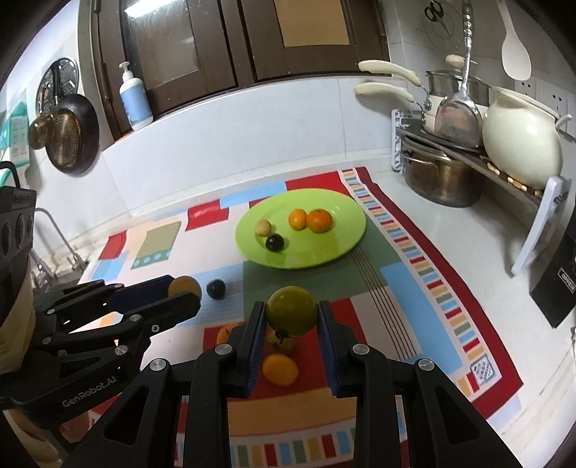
Is the yellow fruit at (280, 369) or point (369, 268) the nearer one? The yellow fruit at (280, 369).
What distance is the green fruit at (292, 315) from the camera at? I need it in mm. 106 mm, roughly.
Taking depth into account, what's the distance between the yellow fruit at (280, 369) and the soap bottle at (135, 101)? I need it in mm. They're about 574 mm apart.
130 mm — is the soap bottle at (135, 101) closer than that to the camera? True or false? False
